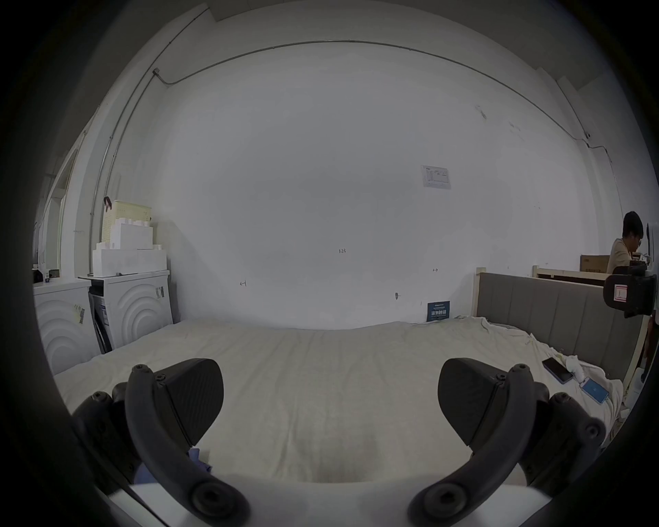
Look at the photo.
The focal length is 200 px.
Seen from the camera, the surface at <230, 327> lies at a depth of 1052 mm.
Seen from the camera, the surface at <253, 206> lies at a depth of 1174 mm.
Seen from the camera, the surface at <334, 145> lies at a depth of 1146 mm.
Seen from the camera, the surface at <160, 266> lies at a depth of 1053 mm.
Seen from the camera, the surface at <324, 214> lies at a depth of 1166 mm.
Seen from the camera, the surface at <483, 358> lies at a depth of 565 mm.
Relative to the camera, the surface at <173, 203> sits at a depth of 1191 mm.
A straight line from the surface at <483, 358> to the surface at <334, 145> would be 1434 mm long.
